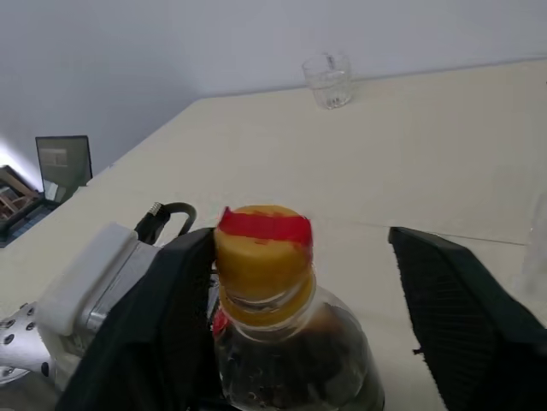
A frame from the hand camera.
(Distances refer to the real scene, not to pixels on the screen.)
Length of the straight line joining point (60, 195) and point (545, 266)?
Going straight from point (60, 195) to point (545, 266) covers 1136 millimetres.
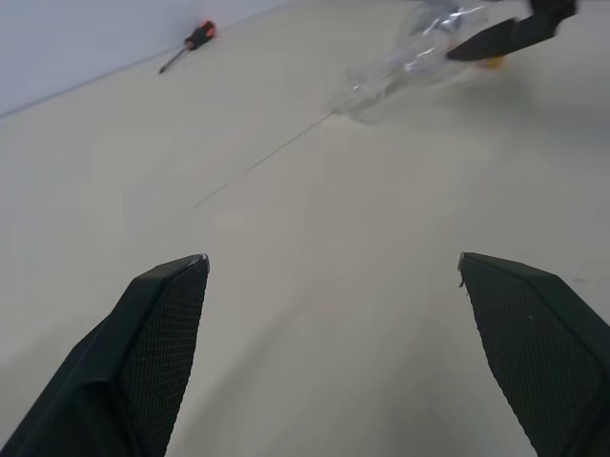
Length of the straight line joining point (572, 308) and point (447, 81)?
Going straight from point (572, 308) to point (447, 81) covers 353 millimetres.
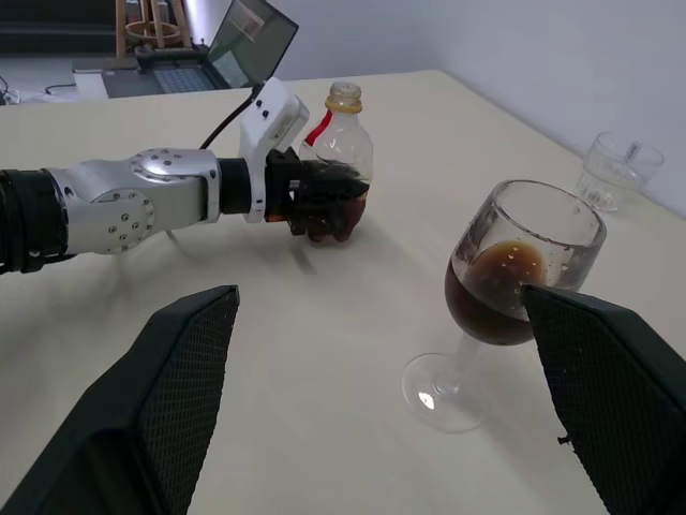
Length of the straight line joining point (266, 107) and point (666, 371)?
Going straight from point (266, 107) to point (666, 371) covers 343 millimetres.
